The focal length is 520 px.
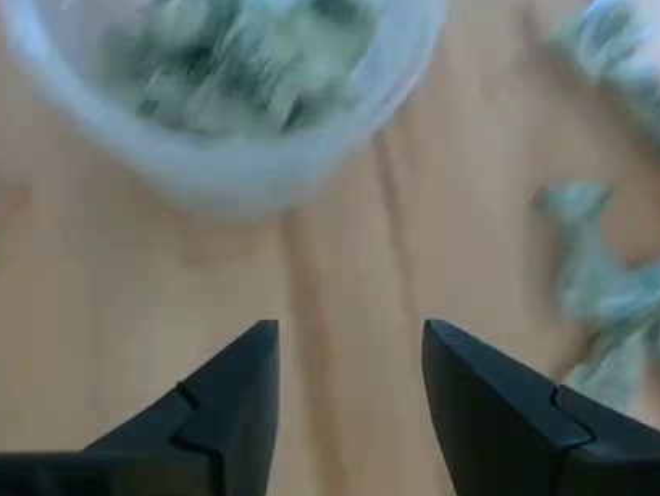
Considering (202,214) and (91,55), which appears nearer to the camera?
(91,55)

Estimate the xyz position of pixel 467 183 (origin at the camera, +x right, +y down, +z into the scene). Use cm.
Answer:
(5.6, -2.6, 21.9)

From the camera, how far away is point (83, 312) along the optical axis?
0.18 meters

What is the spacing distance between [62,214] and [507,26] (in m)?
0.21

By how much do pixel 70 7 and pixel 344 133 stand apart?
0.08 meters

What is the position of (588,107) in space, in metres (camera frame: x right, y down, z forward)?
(0.115, -0.062, 0.238)

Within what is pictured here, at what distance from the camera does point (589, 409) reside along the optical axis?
71 millimetres

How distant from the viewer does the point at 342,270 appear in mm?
200

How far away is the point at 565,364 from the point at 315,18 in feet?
0.51

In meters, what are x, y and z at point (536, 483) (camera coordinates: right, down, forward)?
(0.026, 0.030, 0.067)

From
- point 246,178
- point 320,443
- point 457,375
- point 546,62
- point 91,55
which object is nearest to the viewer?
point 457,375

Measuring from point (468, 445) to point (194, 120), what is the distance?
10.9 centimetres

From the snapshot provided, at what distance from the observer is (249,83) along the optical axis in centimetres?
13.8

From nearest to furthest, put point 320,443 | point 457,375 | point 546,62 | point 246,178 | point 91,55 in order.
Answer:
point 457,375 < point 246,178 < point 91,55 < point 320,443 < point 546,62

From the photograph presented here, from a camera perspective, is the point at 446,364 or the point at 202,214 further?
the point at 202,214

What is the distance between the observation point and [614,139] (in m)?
0.24

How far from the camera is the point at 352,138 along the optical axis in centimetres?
12.1

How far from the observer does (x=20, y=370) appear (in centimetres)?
17.2

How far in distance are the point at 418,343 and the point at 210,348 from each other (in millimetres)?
76

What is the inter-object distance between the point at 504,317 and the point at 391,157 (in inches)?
3.04

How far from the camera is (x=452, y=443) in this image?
9.3cm

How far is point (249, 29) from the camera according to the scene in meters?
0.14

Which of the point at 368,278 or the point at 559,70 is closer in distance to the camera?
the point at 368,278
